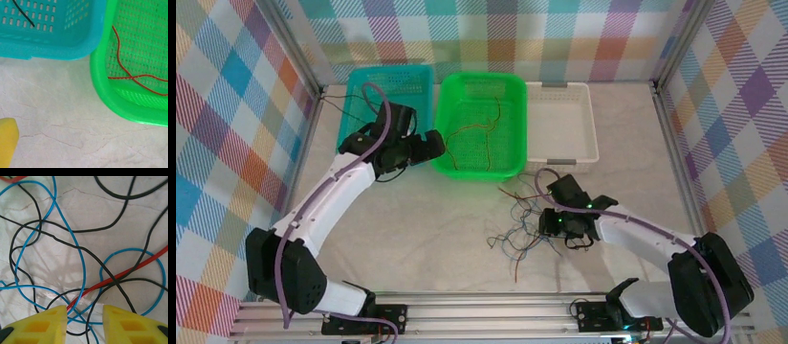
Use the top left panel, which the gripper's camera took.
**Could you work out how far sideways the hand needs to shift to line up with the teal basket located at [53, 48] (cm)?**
Looks like 4.7 cm left.

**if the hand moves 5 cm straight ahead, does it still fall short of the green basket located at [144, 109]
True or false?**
true

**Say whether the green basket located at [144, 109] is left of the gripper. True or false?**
false

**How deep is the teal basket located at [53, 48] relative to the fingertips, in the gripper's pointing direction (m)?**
0.081 m from the fingertips.

